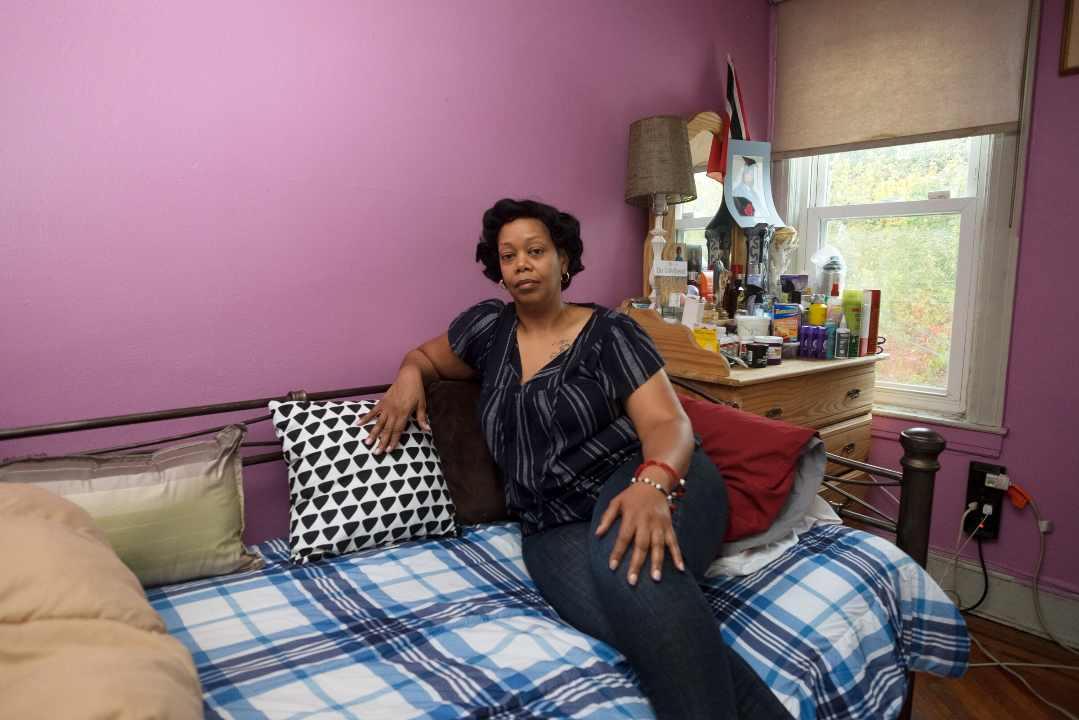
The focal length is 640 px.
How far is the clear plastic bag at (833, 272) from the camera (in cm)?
262.1
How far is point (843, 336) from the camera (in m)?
2.381
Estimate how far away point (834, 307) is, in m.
2.426
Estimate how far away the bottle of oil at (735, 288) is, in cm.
256.2
